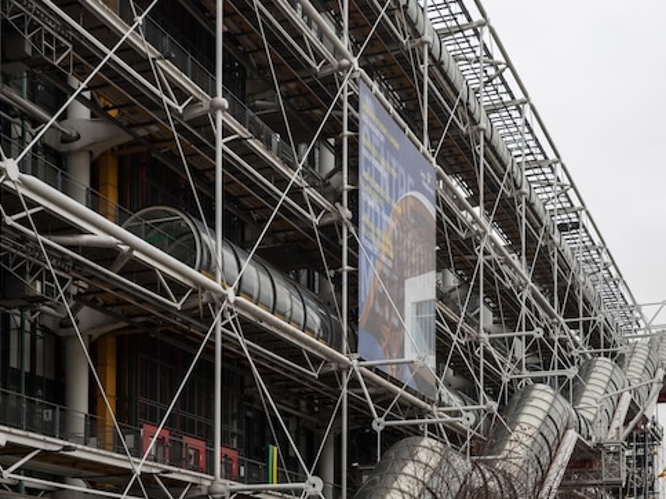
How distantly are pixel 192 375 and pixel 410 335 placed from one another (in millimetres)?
5398

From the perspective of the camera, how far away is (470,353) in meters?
43.6

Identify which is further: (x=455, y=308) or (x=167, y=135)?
(x=455, y=308)

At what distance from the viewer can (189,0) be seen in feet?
99.4

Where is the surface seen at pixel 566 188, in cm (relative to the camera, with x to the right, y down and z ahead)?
(893, -235, 5858)

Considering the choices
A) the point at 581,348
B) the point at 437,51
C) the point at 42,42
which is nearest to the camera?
the point at 42,42

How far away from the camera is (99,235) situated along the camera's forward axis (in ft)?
73.4

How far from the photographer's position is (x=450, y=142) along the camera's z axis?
4403 centimetres

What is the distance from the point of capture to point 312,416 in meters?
36.9

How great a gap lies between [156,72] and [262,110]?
970cm

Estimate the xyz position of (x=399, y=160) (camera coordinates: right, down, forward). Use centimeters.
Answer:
(147, -197, 3384)

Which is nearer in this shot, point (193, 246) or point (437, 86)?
point (193, 246)

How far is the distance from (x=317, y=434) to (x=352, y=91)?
31.7 feet

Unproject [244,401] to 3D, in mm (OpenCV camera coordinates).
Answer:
(-1940, 3350, 33525)

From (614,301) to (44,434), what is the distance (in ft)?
180

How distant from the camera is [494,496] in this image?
97.7ft

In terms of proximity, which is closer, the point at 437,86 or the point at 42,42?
the point at 42,42

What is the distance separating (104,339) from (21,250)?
216 inches

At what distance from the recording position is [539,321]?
174ft

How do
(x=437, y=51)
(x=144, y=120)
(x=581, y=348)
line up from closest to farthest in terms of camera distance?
(x=144, y=120) < (x=437, y=51) < (x=581, y=348)

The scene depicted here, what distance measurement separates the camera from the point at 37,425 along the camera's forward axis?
22.5 m

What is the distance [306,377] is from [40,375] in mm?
7082

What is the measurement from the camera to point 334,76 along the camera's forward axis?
1283 inches
